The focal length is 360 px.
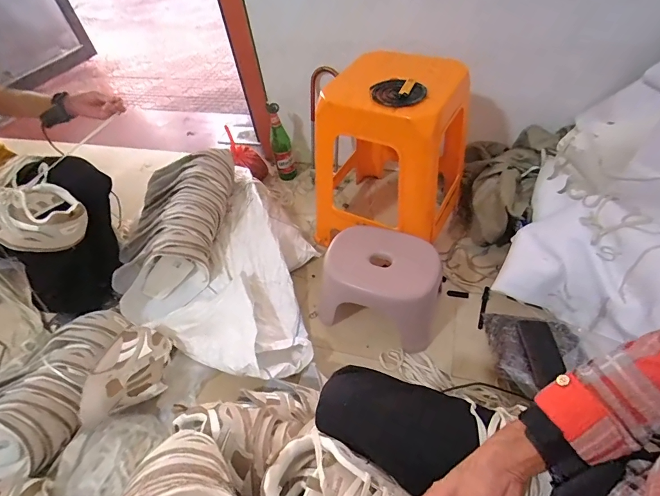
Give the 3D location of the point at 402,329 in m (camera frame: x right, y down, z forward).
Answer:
(0.182, 0.206, 0.899)

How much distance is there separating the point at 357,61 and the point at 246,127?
98.2cm

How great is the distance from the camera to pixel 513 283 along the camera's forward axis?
0.923 meters

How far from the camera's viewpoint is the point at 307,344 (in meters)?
0.879

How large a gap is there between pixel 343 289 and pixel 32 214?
68.4 centimetres

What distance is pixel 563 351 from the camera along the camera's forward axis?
2.743 feet

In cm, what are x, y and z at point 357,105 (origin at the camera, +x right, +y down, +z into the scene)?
(6.1, -31.7, 79.3)

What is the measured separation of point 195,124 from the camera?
71.64 inches

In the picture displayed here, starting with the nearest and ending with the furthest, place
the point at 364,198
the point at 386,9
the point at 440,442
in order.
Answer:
the point at 440,442 < the point at 386,9 < the point at 364,198

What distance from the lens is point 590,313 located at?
0.864m

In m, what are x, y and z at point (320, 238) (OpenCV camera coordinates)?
(-0.031, -0.031, 1.175)

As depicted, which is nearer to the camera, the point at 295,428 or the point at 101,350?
the point at 295,428

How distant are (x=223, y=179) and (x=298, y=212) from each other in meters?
0.296

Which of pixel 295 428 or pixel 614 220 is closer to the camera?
pixel 295 428

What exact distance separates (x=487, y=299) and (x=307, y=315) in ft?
1.639

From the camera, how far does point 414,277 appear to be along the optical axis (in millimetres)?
851

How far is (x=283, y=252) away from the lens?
1086 mm

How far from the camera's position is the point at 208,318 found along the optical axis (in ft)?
3.134

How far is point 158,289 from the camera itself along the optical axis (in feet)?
3.336

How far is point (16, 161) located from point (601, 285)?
1.522m

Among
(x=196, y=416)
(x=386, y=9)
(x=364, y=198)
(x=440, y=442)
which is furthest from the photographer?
(x=364, y=198)

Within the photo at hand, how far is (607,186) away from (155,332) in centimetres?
129.4

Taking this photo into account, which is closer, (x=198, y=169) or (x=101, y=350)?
(x=101, y=350)
